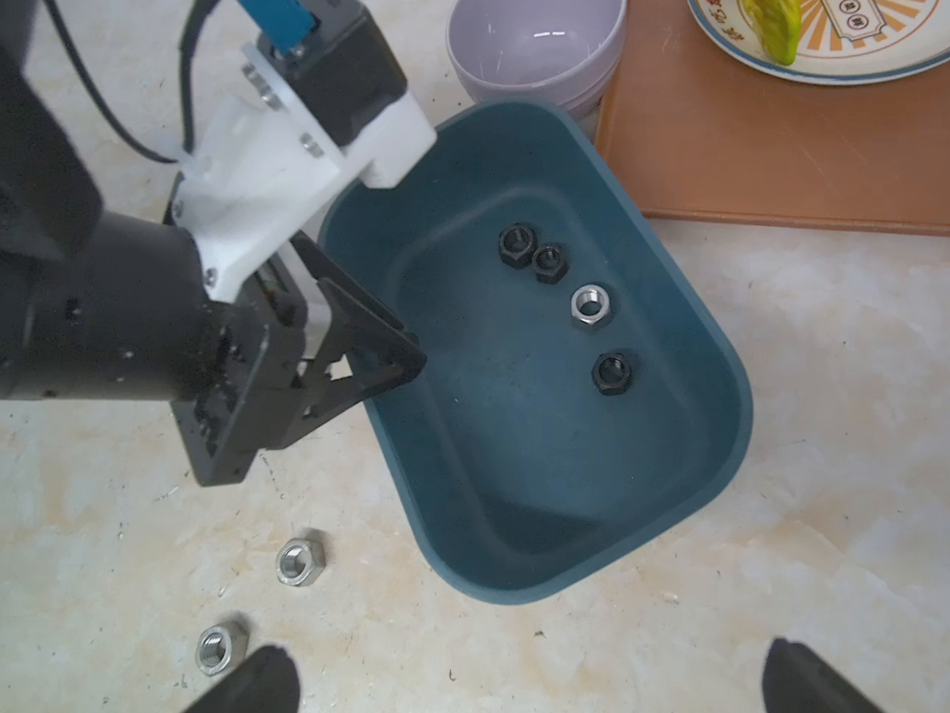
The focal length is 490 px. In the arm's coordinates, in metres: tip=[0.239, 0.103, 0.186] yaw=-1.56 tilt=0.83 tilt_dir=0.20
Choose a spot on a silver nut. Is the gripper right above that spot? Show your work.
Silver nut: pixel (304, 555)
Spot straight below the gripper: (602, 597)
Error right in the picture ≈ -0.175 m
Error up in the picture ≈ 0.019 m
Picture right, in the arm's axes = (cos(yaw), sin(yaw)) = (cos(-1.56), sin(-1.56)) = (0.011, -1.000)
Picture up, in the arm's axes = (-sin(yaw), cos(yaw)) = (1.000, 0.011)
Move = error right × picture right + error up × picture up = -0.175 × (0.011, -1.000) + 0.019 × (1.000, 0.011) = (0.017, 0.175) m
New position = tip + move = (0.239, 0.103) + (0.017, 0.175) = (0.256, 0.278) m
Distance to move = √(0.017² + 0.175²) = 0.176 m
Lined up (within 0.02 m)? 0.176 ≥ 0.02, so no
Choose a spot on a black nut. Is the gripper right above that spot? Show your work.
Black nut: pixel (520, 237)
Spot straight below the gripper: (602, 597)
Error right in the picture ≈ -0.042 m
Error up in the picture ≈ 0.199 m
Picture right, in the arm's axes = (cos(yaw), sin(yaw)) = (cos(-1.56), sin(-1.56)) = (0.011, -1.000)
Picture up, in the arm's axes = (-sin(yaw), cos(yaw)) = (1.000, 0.011)
Move = error right × picture right + error up × picture up = -0.042 × (0.011, -1.000) + 0.199 × (1.000, 0.011) = (0.199, 0.044) m
New position = tip + move = (0.239, 0.103) + (0.199, 0.044) = (0.438, 0.147) m
Distance to move = √(0.199² + 0.044²) = 0.204 m
Lined up (within 0.02 m)? 0.204 ≥ 0.02, so no
